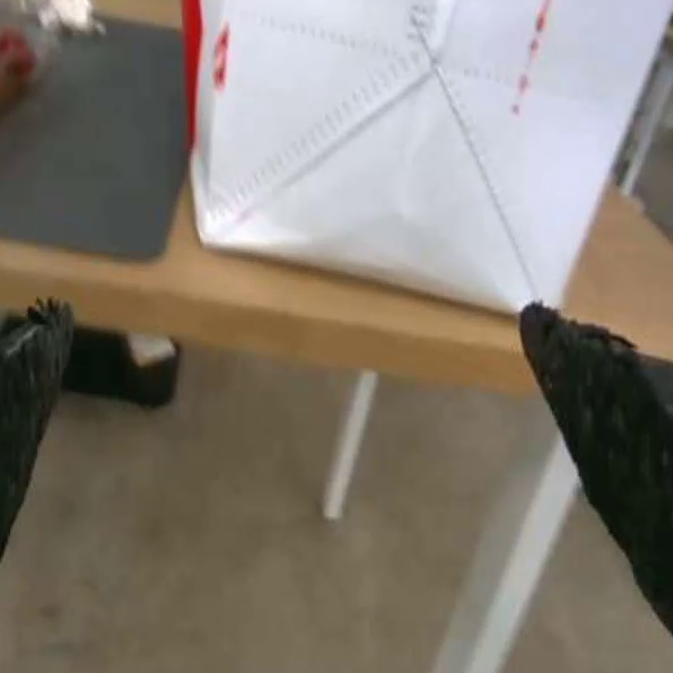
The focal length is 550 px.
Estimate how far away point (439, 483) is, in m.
1.370
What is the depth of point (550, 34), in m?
0.242
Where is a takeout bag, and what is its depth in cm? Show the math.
Position in the image: (418, 84)
Endpoints: (192, 114), (630, 114)
Span in the image = 630 - 192 = 438 px
Actual span: about 21.6 cm
Depth = focal length * actual span / span in the image = 550 * 21.6 / 438 = 27.1 cm
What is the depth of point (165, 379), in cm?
137.3
